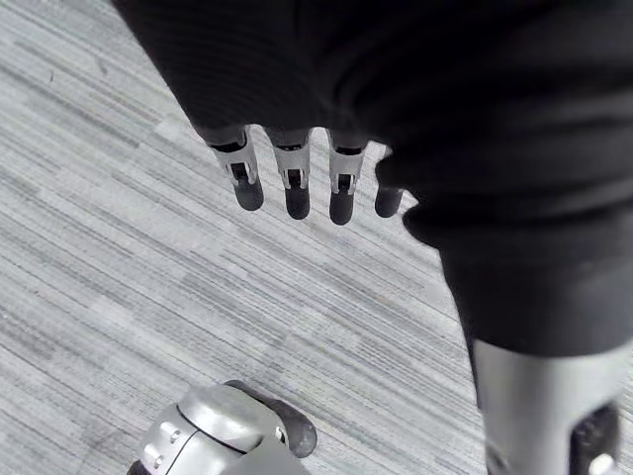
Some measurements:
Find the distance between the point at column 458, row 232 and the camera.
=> about 6.5 cm
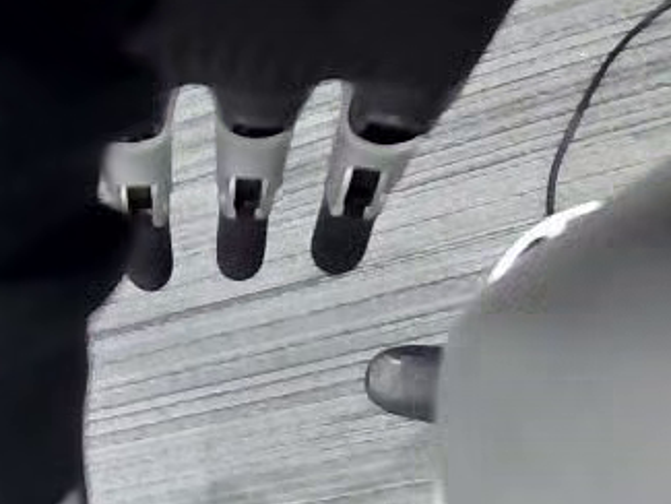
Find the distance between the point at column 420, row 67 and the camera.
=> about 9.5 cm
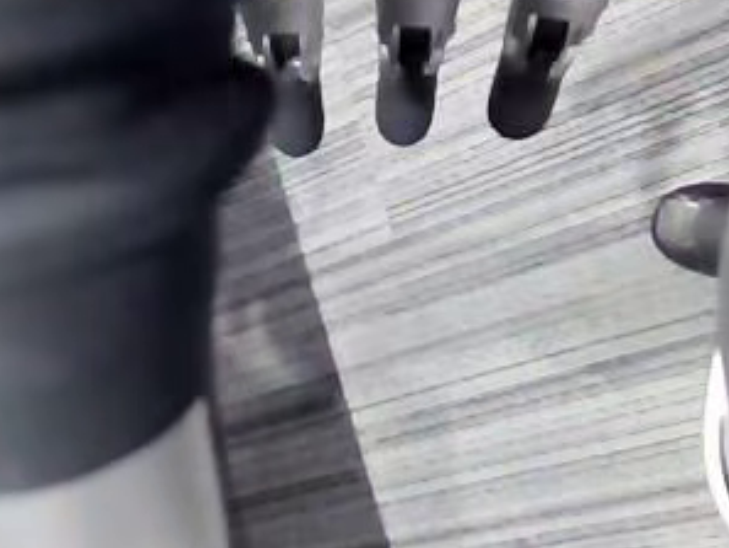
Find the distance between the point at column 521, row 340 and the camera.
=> about 57.3 cm
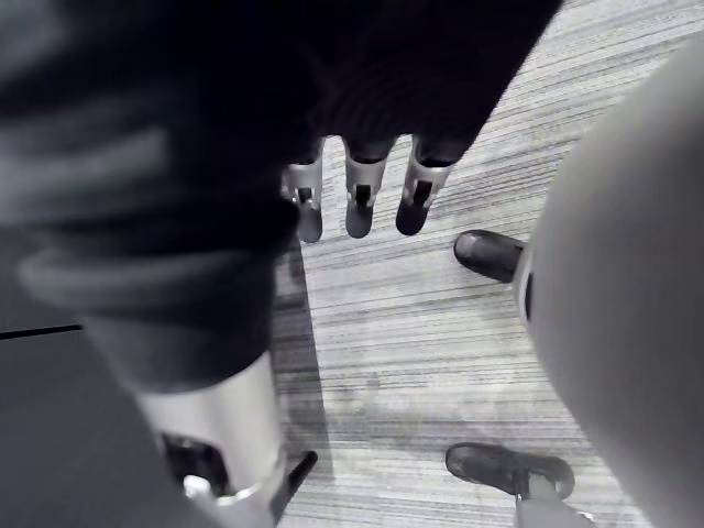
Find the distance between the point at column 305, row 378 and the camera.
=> about 65.5 cm
